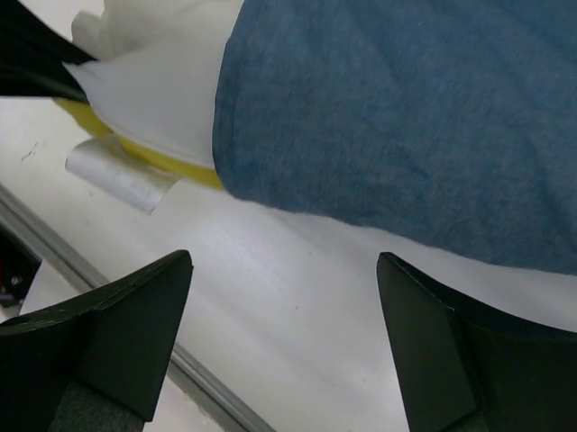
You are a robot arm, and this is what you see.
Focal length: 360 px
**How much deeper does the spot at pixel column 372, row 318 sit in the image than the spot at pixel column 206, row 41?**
About 18.6 cm.

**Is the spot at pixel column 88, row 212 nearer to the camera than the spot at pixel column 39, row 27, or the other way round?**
The spot at pixel column 39, row 27.

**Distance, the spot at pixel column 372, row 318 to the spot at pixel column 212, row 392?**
About 22.2 cm.

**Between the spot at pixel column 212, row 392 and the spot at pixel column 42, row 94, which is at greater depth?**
The spot at pixel column 212, row 392.

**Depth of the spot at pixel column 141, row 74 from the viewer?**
About 17.2 cm.

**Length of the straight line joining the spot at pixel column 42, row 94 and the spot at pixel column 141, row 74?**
About 5.4 cm.

